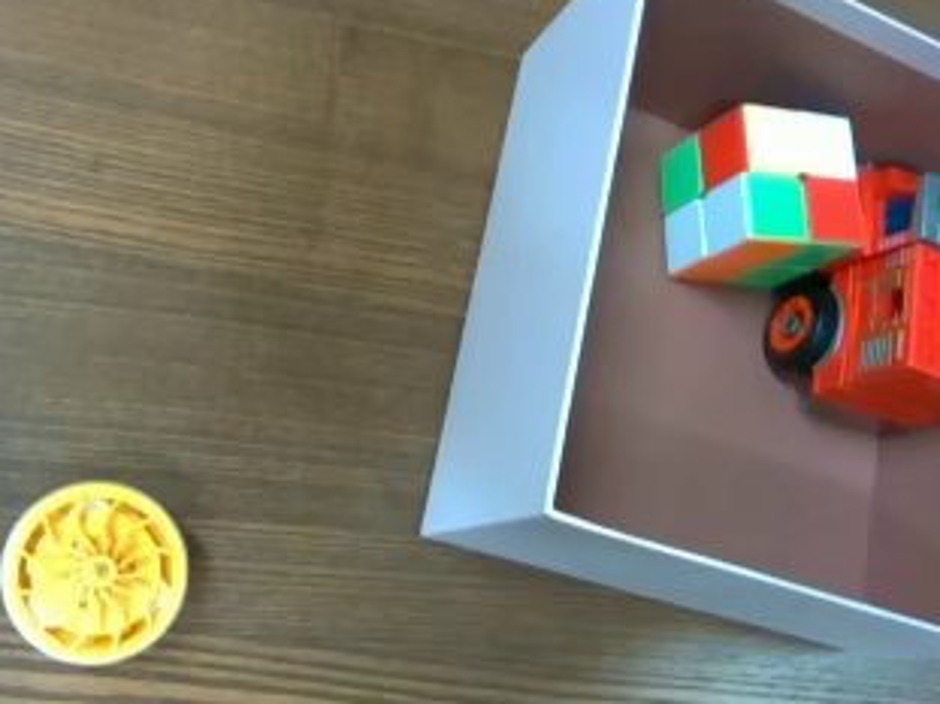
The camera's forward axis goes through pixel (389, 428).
Q: What are the coordinates, in centimetres, of the yellow disc in a camera-centered frame with axes x right, y up, z backward?
A: [-8.2, -3.6, -27.2]
Q: Could you estimate the x, y, z coordinates of the red toy relative to the camera? I'd like them in centimetres, and the axes are x right, y up, z backward.
A: [17.5, 3.7, -34.0]
